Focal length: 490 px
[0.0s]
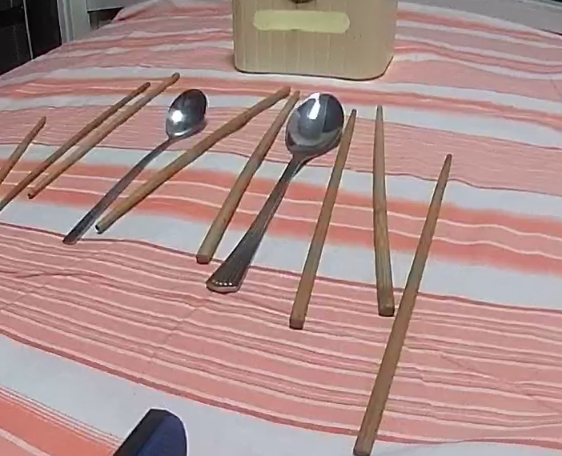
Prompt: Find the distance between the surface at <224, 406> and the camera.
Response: About 16.5 cm

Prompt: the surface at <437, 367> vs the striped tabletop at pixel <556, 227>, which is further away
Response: The striped tabletop at pixel <556, 227>

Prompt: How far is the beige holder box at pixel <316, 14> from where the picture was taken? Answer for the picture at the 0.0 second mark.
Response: About 42.6 cm

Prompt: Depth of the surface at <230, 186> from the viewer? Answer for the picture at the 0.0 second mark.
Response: About 29.1 cm

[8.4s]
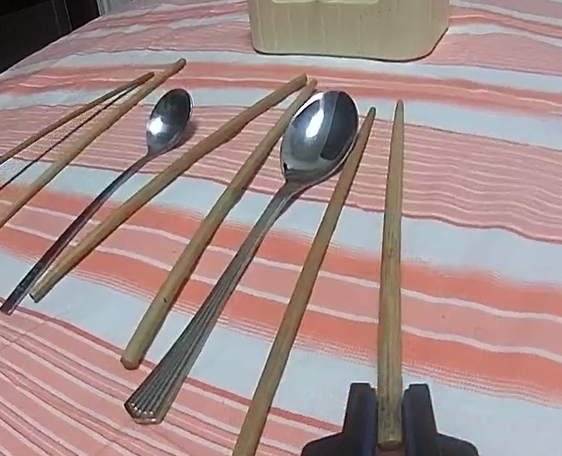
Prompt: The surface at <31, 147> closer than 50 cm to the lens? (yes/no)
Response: Yes

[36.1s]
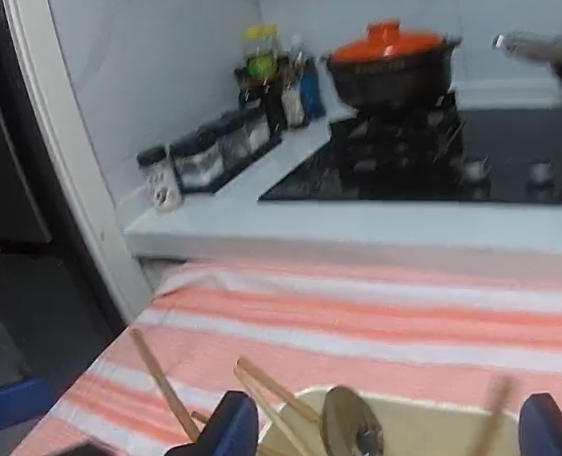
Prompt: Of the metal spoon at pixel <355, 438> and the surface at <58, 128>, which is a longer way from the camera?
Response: The surface at <58, 128>

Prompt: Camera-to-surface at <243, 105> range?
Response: About 100.9 cm

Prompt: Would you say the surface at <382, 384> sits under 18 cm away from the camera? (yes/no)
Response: No

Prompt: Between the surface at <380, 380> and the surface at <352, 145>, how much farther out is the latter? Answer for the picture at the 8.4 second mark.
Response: About 10.1 cm

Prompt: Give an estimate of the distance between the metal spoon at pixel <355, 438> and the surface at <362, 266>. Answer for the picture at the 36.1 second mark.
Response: About 33.4 cm

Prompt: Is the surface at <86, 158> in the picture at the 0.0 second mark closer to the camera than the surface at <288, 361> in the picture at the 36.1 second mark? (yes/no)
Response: Yes

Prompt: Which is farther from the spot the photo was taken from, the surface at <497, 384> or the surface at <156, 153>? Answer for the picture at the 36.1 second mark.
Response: The surface at <156, 153>

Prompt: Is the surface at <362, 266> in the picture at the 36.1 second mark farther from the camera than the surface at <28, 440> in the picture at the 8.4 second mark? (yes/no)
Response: Yes

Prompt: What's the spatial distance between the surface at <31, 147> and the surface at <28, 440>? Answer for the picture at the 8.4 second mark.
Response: About 25.0 cm

